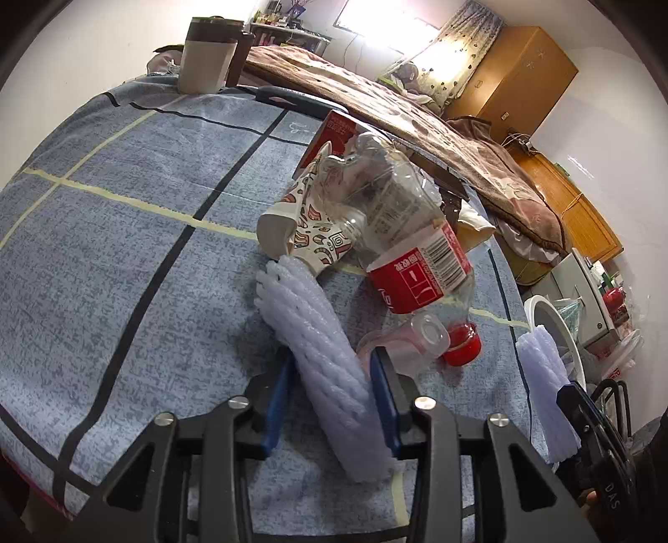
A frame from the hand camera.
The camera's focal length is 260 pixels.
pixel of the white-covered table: not in frame
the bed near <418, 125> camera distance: 90 centimeters
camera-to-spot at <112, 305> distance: 10 centimeters
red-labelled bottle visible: yep
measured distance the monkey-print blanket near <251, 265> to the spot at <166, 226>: no monkey-print blanket in view
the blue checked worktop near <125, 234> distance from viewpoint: 12 centimeters
